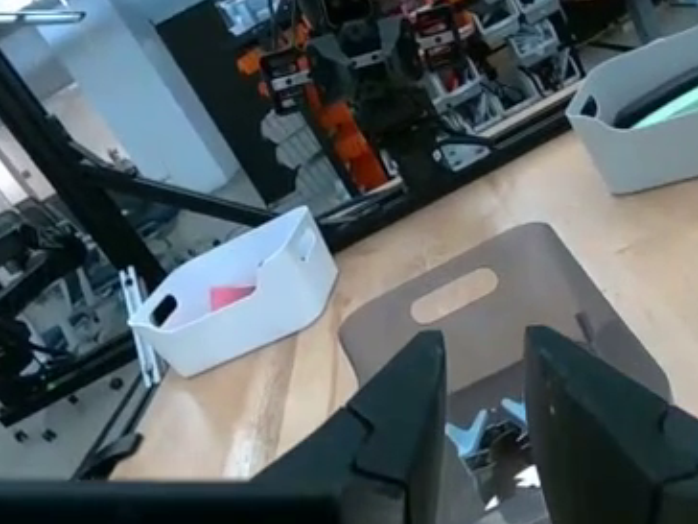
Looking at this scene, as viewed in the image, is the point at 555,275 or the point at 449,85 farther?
the point at 449,85

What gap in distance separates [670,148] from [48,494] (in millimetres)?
501

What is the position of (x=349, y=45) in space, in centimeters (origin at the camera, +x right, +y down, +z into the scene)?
(0.3, -19.7, 56.2)

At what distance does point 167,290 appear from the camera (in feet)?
2.41

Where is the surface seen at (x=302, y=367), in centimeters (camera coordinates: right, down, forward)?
(-3.9, 9.2, 55.6)

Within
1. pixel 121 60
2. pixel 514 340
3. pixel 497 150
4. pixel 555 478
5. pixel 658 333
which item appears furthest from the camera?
pixel 121 60

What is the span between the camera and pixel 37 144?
2.389 ft

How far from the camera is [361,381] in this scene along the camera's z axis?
381mm

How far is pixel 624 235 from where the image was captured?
44.8 cm

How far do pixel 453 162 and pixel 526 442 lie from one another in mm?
483

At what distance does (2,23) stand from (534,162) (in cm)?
514.6

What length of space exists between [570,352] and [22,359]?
0.91m

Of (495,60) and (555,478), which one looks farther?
(495,60)

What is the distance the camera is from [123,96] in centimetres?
491.6

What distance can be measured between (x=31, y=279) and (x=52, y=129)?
0.24m

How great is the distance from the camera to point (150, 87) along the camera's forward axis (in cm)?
491.0

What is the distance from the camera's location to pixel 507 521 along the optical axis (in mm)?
285

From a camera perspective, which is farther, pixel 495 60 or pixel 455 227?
pixel 495 60

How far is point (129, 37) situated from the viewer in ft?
15.75

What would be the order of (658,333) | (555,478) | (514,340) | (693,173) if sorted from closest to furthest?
(555,478), (658,333), (514,340), (693,173)

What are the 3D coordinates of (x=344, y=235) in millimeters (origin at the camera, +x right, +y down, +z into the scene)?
(-3, -33, 767)

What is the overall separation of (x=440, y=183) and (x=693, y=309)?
0.43 meters

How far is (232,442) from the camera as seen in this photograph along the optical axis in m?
0.51
